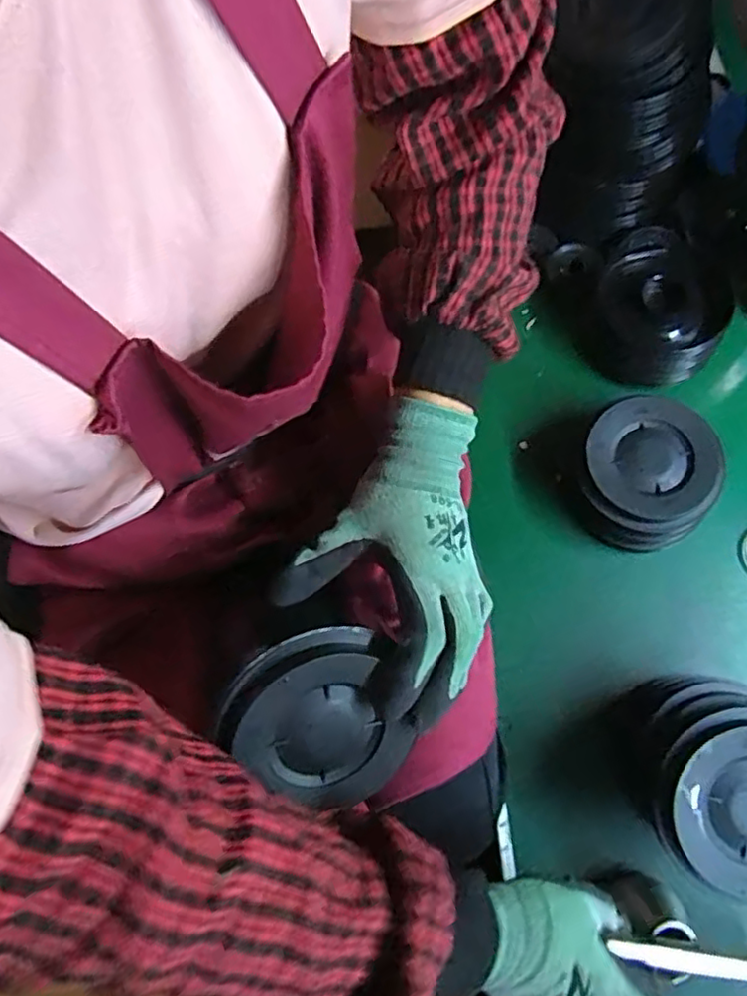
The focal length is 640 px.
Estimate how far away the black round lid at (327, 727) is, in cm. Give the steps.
Edge pixels: (217, 731), (413, 731)
True size ≈ 11.5 cm
Size in the image = 413 - 217 = 196 px
Depth = focal length · true size / size in the image = 640 · 11.5 / 196 = 37.6 cm
